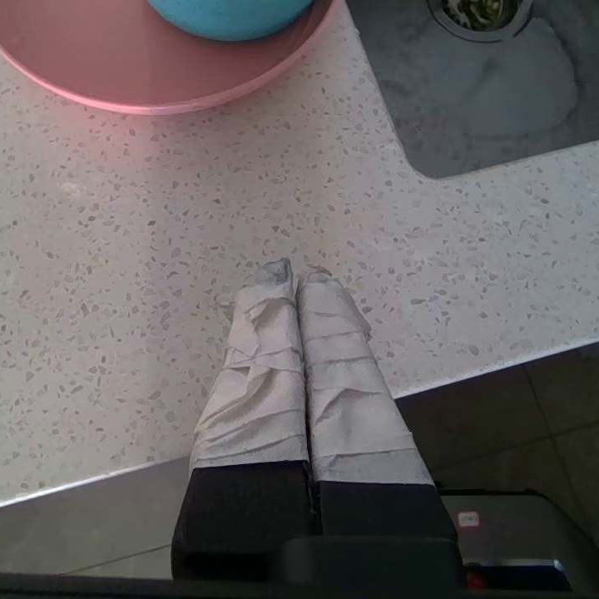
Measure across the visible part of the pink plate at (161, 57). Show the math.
Actual span ≈ 14.6 cm
Opposite edges: (6, 57), (299, 57)
Span in the image = 299 − 6 = 293 px
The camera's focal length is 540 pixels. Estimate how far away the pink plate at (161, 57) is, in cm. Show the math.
Depth = focal length × actual span / span in the image = 540 × 14.6 / 293 = 26.9 cm
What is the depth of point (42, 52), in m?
0.28
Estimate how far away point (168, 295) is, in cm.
26.4
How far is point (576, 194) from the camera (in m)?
0.27
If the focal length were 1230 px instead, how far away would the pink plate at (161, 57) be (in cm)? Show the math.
Depth = focal length × actual span / span in the image = 1230 × 14.6 / 293 = 61.3 cm
